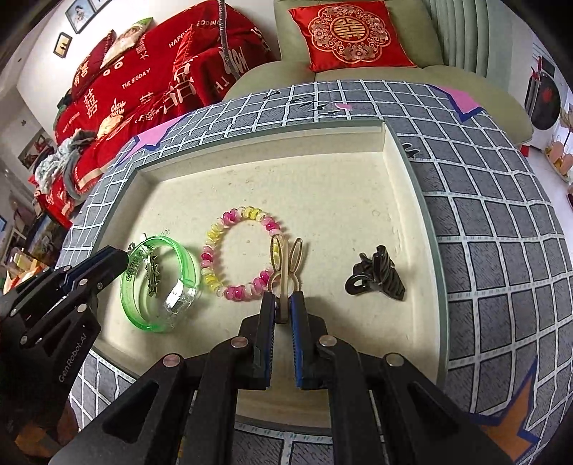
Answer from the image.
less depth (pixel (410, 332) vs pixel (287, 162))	pixel (410, 332)
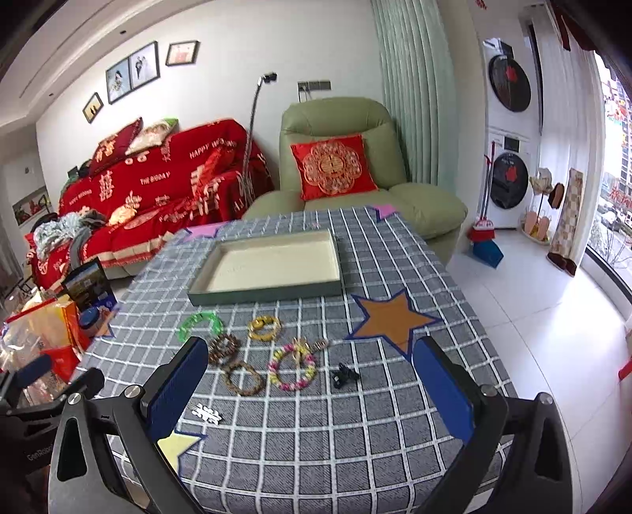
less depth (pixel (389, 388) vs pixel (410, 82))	pixel (389, 388)
